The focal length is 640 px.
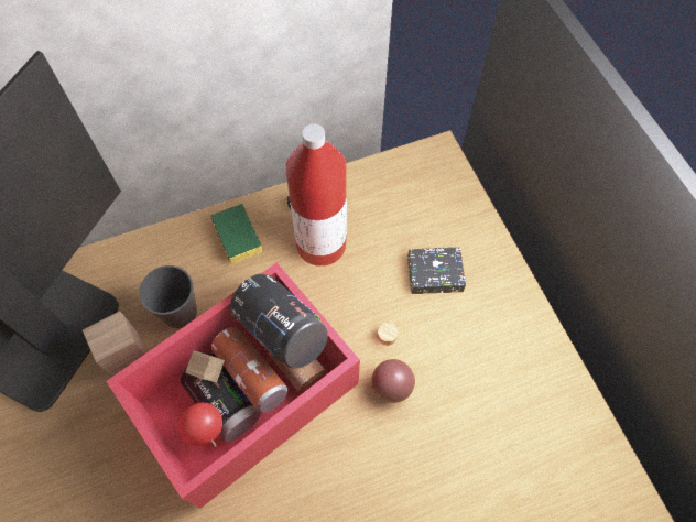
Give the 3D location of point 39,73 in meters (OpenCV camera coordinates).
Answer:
(-0.396, -0.241, 0.805)

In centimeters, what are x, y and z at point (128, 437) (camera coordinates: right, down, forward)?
(-33.9, 27.3, 97.4)

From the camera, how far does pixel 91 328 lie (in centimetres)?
96.4

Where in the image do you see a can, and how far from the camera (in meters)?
(249, 369), 0.913 meters

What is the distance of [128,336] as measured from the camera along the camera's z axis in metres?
0.958

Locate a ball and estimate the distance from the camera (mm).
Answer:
(393, 380), 951 mm

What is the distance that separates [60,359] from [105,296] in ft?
0.407

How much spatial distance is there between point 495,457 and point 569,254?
1.139 feet

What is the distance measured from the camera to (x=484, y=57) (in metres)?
2.563

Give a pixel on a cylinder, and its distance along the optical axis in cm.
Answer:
[388, 334], 103.1 cm

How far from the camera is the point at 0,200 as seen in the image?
82.9 cm

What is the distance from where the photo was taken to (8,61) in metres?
1.125

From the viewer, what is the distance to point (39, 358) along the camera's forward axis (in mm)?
1021

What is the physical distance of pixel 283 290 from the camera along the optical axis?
92.1cm

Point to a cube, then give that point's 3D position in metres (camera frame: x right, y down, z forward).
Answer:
(205, 366), at (-0.203, 0.150, 0.902)

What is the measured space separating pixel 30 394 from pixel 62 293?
17.6 centimetres

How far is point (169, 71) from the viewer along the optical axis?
4.204 feet

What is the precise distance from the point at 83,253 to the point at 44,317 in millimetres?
176
